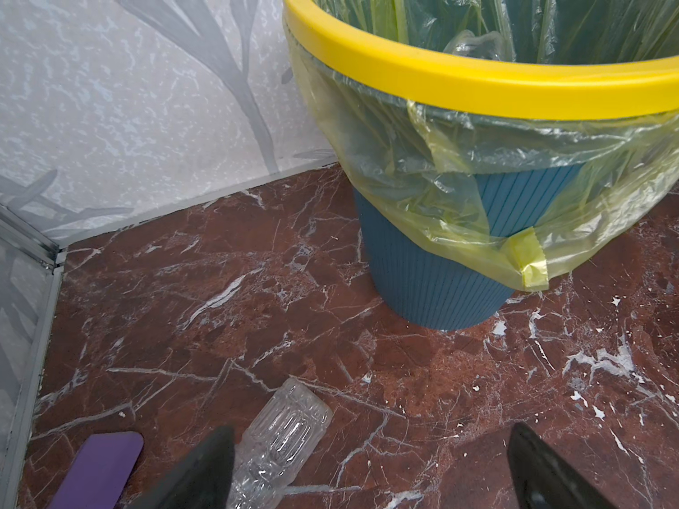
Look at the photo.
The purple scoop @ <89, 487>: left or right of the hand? left
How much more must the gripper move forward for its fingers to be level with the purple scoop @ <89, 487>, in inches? 4.2 in
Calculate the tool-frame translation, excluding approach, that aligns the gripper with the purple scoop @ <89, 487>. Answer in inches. 10.6 in to the left, 8.6 in down
